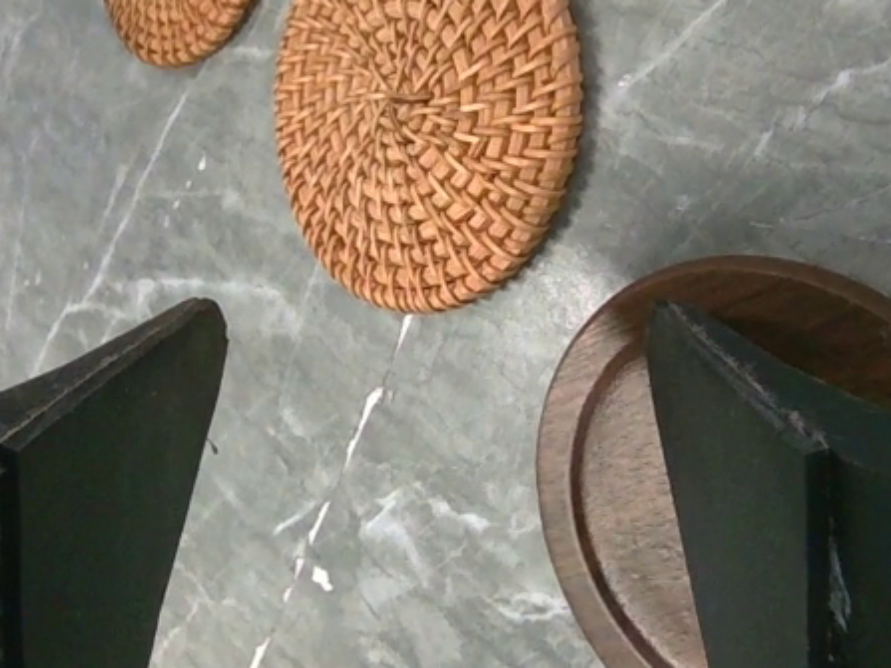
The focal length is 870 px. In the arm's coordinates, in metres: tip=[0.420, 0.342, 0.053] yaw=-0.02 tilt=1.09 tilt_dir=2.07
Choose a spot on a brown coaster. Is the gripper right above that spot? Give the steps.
Brown coaster: pixel (606, 493)
Spot straight below the gripper: (570, 302)
Gap right in the picture ≈ 0.011 m
Gap up in the picture ≈ -0.036 m
Picture right, in the arm's axes = (cos(yaw), sin(yaw)) = (cos(-0.02), sin(-0.02)) = (1.000, -0.020)
Picture up, in the arm's axes = (-sin(yaw), cos(yaw)) = (0.020, 1.000)
Move = gap right × picture right + gap up × picture up = 0.011 × (1.000, -0.020) + (-0.036) × (0.020, 1.000) = (0.010, -0.036) m
New position = tip + move = (0.420, 0.342) + (0.010, -0.036) = (0.430, 0.306) m
Length of the move = √(0.010² + (-0.036)²) = 0.037 m
Lined up (within 0.02 m)? 0.037 ≥ 0.02, so no
